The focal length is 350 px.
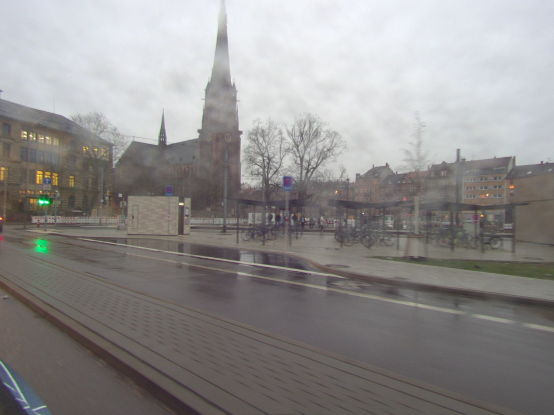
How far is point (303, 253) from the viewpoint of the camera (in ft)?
48.1

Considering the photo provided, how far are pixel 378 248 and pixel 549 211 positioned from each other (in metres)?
12.4

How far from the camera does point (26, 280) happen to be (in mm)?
7028

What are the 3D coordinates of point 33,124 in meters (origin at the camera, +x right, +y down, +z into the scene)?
(-52.01, -17.30, 74.95)

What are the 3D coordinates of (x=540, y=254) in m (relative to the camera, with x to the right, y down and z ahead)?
(12.93, 2.26, 16.65)

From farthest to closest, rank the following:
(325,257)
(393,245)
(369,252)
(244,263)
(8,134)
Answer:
(8,134), (393,245), (369,252), (325,257), (244,263)

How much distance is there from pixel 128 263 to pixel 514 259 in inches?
923

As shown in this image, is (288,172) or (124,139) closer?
(288,172)

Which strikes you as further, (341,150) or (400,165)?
(341,150)

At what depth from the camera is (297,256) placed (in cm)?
1351

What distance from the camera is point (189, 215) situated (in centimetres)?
2736

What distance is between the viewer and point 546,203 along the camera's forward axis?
22307 millimetres

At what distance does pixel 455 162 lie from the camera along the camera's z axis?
1087 inches

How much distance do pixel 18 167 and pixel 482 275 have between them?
85.5 meters

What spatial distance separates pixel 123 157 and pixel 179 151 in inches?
2100

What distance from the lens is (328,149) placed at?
6220 cm

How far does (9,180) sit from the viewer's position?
69937 mm

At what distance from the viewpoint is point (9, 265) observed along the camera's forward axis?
924 centimetres

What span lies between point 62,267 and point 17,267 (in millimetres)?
973

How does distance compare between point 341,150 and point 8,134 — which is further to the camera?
point 8,134

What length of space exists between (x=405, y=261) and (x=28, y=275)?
11.6 meters

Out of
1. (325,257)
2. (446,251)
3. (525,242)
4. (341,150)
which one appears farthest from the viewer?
(341,150)

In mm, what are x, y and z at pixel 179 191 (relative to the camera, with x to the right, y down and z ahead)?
(-6011, -957, 21552)
